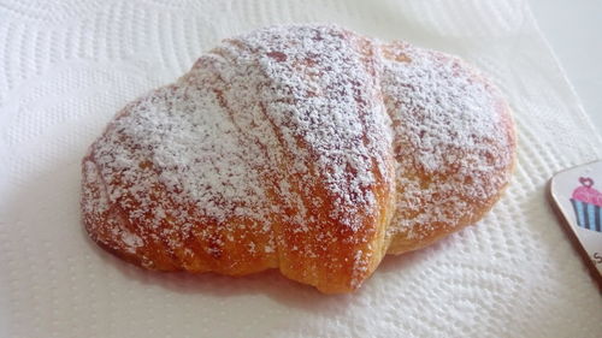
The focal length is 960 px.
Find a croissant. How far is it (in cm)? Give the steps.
Location: (297, 159)
Edges: (84, 191), (511, 126)
Apparent size = √((511 - 84)² + (191 - 126)²) = 432 px
Real size ≈ 12.7 cm
Depth = focal length × real size / apparent size = 960 × 12.7 / 432 = 28.2 cm
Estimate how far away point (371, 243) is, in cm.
27.2
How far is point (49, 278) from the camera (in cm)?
28.0
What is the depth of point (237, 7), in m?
0.371
